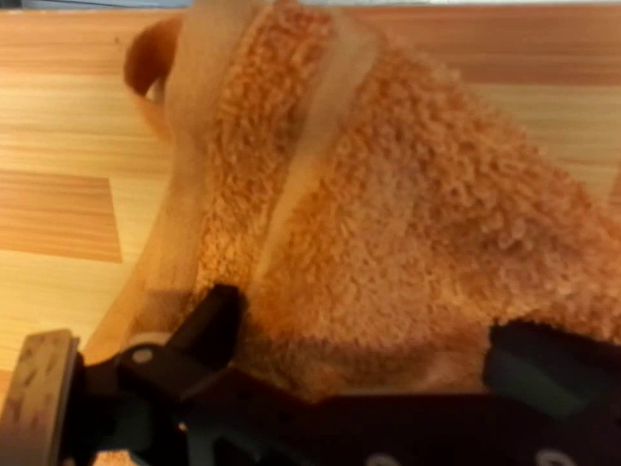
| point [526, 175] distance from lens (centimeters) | 10.8 |
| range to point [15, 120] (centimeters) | 13.6 |
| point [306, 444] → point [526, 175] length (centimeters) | 7.4 |
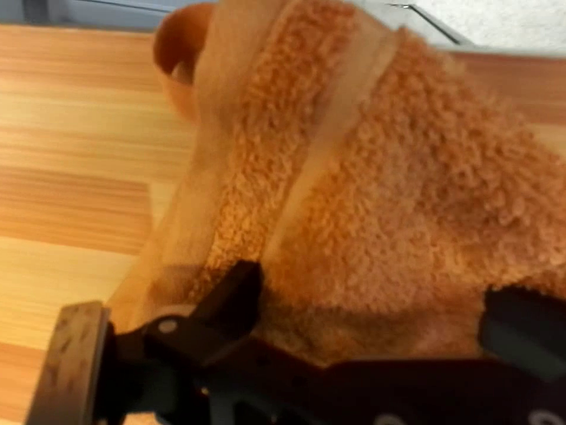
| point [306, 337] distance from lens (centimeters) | 12.8 |
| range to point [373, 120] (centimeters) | 10.6 |
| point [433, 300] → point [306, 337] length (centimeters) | 3.8 |
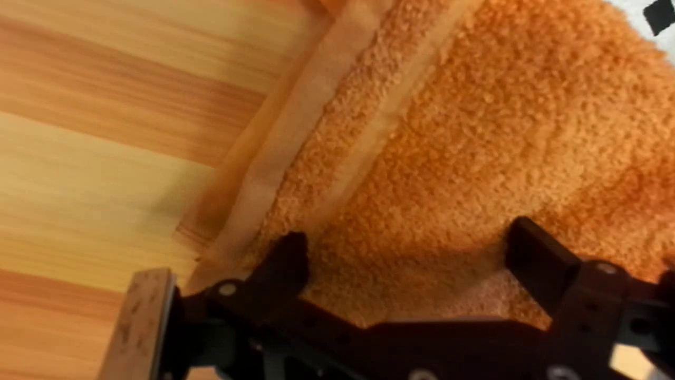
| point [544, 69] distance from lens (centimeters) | 13.1 |
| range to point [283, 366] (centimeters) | 9.0 |
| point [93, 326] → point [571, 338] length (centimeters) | 17.1 |
